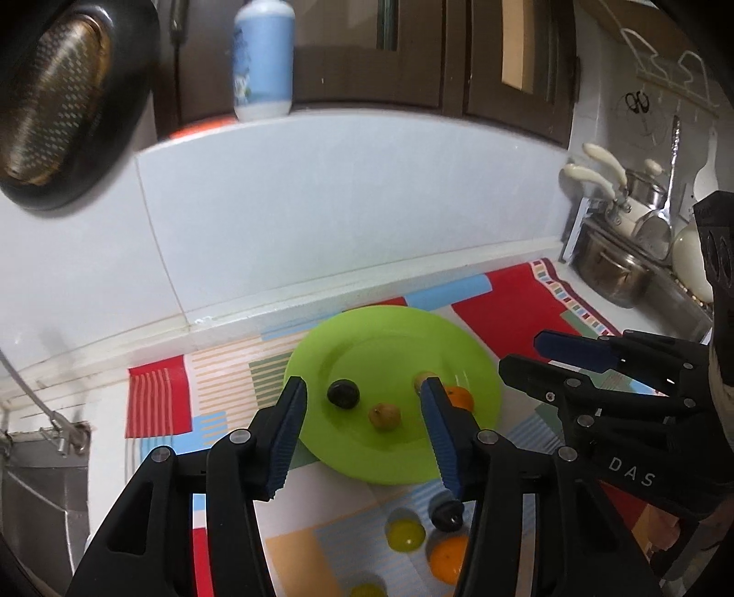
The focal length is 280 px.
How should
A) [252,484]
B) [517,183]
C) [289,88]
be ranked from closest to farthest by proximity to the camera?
[252,484] → [289,88] → [517,183]

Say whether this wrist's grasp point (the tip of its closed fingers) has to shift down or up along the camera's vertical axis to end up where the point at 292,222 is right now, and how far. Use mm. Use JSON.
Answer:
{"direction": "up", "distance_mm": 126}

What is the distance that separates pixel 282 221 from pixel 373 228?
0.351 ft

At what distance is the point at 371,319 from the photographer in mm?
338

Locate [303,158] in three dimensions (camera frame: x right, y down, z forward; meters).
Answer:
(-0.057, -0.145, 0.236)

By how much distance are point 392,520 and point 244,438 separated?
175mm

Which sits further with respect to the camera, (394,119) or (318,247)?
(318,247)

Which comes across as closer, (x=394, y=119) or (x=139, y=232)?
(x=139, y=232)

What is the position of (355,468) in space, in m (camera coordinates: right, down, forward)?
(-0.006, 0.126, 0.201)

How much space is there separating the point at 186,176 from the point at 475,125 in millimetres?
360

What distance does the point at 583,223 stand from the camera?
43.9 cm

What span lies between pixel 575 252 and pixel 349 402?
587mm

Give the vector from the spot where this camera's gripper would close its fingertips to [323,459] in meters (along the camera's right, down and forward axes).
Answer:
(-0.033, 0.085, 0.074)

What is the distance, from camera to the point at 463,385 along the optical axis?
27.4cm

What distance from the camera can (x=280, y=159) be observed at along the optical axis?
22.7cm

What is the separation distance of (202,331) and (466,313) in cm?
34.1

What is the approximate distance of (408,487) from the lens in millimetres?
203

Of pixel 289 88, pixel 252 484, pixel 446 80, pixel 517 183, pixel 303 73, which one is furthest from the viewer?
pixel 517 183

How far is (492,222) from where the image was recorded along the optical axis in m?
0.39

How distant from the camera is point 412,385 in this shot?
28.1cm

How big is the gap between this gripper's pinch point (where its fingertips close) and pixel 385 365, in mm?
173

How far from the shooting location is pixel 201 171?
0.655ft

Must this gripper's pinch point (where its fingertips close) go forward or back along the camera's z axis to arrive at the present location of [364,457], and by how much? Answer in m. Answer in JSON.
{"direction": "forward", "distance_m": 0.081}

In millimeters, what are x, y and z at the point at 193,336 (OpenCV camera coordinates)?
(-197, 29, 282)

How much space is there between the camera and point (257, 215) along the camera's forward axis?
251 millimetres

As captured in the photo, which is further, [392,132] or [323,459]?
[392,132]

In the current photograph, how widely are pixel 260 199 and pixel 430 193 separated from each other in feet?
0.65
